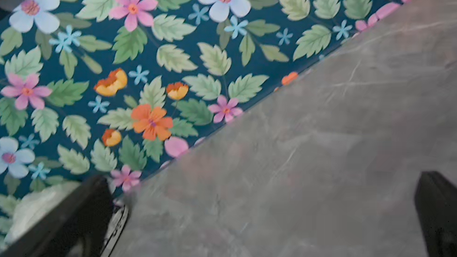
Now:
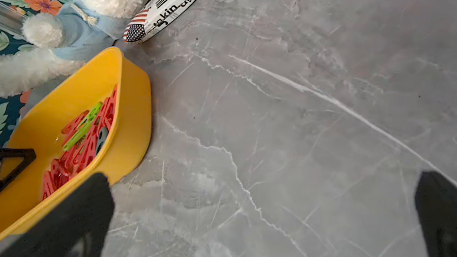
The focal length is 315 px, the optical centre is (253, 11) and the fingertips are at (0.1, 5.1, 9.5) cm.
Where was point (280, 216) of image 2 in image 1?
out of view
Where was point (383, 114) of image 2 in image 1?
out of view
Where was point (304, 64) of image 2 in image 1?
out of view
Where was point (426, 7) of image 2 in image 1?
[305, 194]
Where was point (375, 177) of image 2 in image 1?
out of view
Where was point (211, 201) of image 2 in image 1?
out of view
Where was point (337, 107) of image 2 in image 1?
out of view
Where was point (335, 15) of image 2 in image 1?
[245, 212]
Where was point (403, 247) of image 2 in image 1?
out of view
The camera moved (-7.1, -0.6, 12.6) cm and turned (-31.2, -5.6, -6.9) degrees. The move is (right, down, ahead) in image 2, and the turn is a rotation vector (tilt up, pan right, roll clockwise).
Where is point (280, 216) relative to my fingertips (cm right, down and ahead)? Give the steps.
Match in image 1: out of view, so can't triangulate
Estimated depth: about 26.9 cm
Right of the camera: about 2.3 cm
Down from the camera: about 16.4 cm
Offset = (right, down, depth) - fingertips = (2.3, 16.4, 26.9) - (0.1, 5.1, 9.5) = (2.2, 11.3, 17.4) cm
Is that point where the fingertips would close? no
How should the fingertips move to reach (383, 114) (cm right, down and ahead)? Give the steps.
Match in image 1: out of view, so can't triangulate
Estimated depth: about 26.4 cm
Right of the camera: about 10.9 cm
Down from the camera: about 8.1 cm
Offset = (right, down, depth) - fingertips = (10.9, 8.1, 26.4) - (0.1, 5.1, 9.5) = (10.8, 3.0, 16.9) cm
Is that point where the fingertips would close? no
